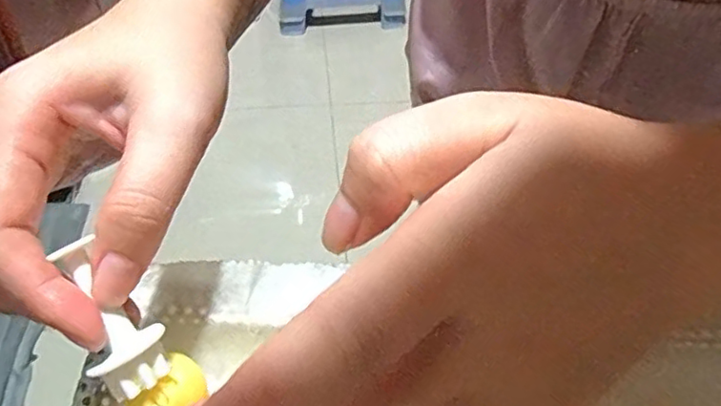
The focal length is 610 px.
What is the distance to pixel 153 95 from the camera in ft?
0.589

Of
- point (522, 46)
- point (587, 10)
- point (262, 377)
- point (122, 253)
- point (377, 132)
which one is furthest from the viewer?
point (522, 46)

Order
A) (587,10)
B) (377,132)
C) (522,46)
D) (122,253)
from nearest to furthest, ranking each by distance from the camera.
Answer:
1. (377,132)
2. (122,253)
3. (587,10)
4. (522,46)

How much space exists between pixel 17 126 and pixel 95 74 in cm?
2.7

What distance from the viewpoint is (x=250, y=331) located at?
211mm

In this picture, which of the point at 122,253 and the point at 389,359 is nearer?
the point at 389,359

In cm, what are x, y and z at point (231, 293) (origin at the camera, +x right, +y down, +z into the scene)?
(-4.7, 3.2, 21.4)

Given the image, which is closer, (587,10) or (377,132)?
(377,132)

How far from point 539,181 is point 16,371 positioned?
114.4 cm

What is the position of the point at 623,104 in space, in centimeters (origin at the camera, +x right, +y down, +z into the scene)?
(18.3, -7.0, 44.9)

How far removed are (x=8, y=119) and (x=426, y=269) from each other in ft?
0.420

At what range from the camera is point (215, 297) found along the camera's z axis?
21.5cm

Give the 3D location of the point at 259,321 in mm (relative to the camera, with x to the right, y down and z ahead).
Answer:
(-36, 42, 212)

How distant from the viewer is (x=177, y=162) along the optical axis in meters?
0.176

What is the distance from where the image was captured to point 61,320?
0.163 meters

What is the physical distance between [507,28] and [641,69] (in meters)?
0.092

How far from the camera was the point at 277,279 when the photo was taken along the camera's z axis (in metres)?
0.217

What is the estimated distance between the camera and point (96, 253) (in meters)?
0.172

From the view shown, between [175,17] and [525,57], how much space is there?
30.9cm

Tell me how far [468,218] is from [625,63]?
0.343 metres

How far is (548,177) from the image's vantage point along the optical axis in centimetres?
14.4

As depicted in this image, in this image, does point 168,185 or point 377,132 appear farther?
point 168,185

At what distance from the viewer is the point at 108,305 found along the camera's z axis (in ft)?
0.571
